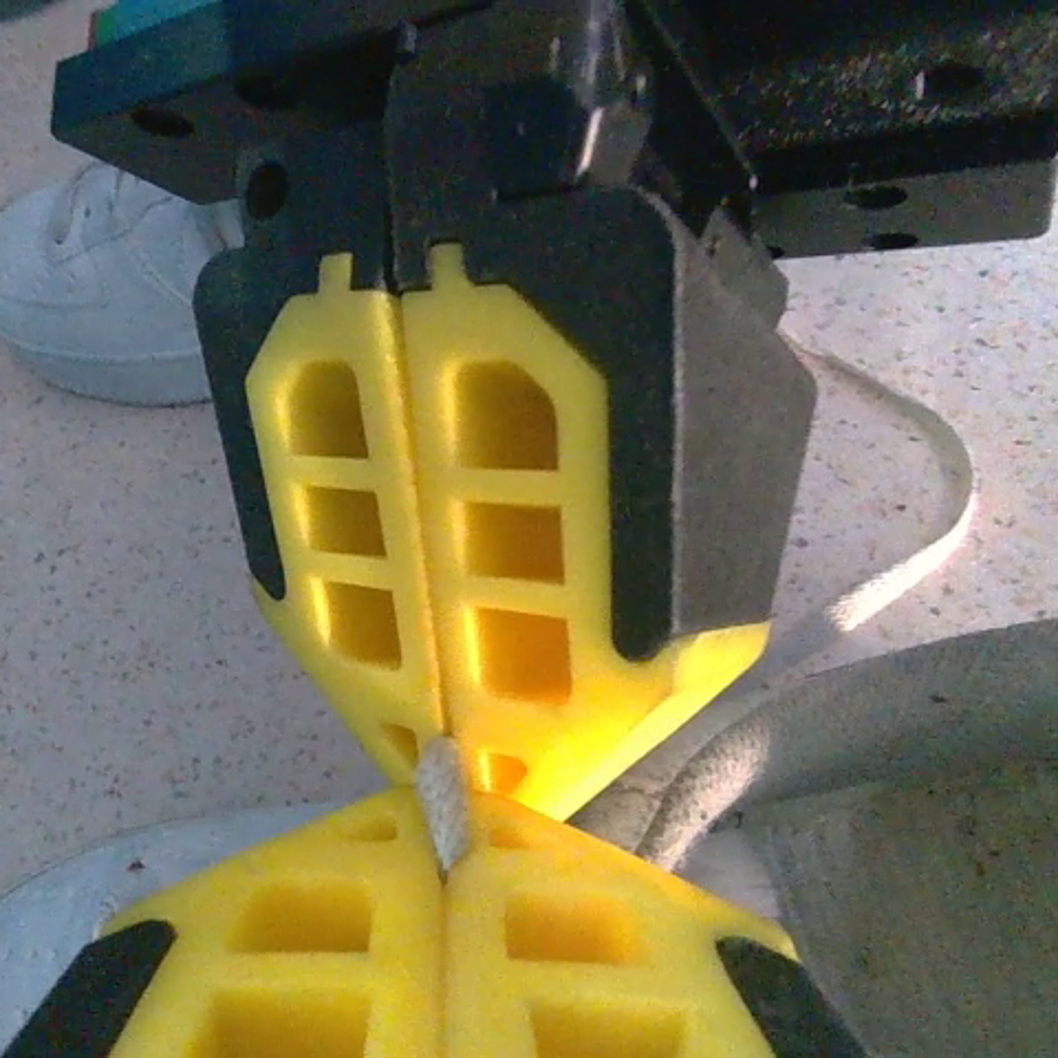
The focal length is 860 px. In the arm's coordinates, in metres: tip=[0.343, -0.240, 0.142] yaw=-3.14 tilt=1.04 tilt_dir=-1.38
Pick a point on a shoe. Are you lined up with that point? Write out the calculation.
Shoe: at (93, 287)
Where the gripper would land, going straight down: (611, 946)
Error right in the image ≈ -0.144 m
Error up in the image ≈ 0.193 m
Image right, in the arm's axes = (cos(yaw), sin(yaw)) = (cos(-3.14), sin(-3.14)) = (-1.000, -0.002)
Image up, in the arm's axes = (-sin(yaw), cos(yaw)) = (0.002, -1.000)
Move = error right · image right + error up · image up = -0.144 · (-1.000, -0.002) + 0.193 · (0.002, -1.000) = (0.144, -0.193) m
Goal = tip + move = (0.343, -0.240) + (0.144, -0.193) = (0.487, -0.433) m
Length of the move = √(0.144² + (-0.193)²) = 0.241 m
Lined up (within 0.02 m)? 0.241 ≥ 0.02, so no
